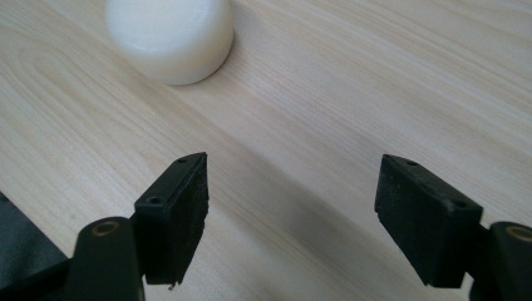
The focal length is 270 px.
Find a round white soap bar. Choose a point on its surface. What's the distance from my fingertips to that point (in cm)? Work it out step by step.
Where the fingertips would meet: pixel (286, 171), depth ≈ 11.2 cm
Round white soap bar: pixel (171, 34), depth ≈ 13.4 cm
Forward = object depth - fingertip depth = 13.4 - 11.2 = 2.2 cm
Right of the fingertips ≈ -5.5 cm
Down from the fingertips ≈ -6.6 cm
Total distance = √(forward² + right² + down²) = √(2.2² + (-5.5)² + (-6.6)²) = 8.9 cm
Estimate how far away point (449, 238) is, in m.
0.068
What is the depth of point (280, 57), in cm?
16.3
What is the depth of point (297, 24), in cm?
16.8
